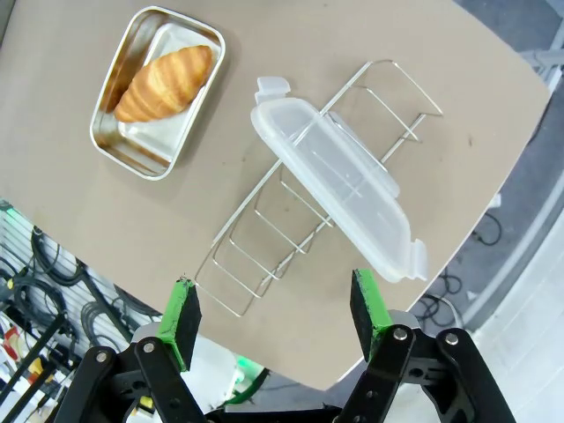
For my lab report, what is the width of the rack at (273,273) in m? -> 0.104 meters wide.
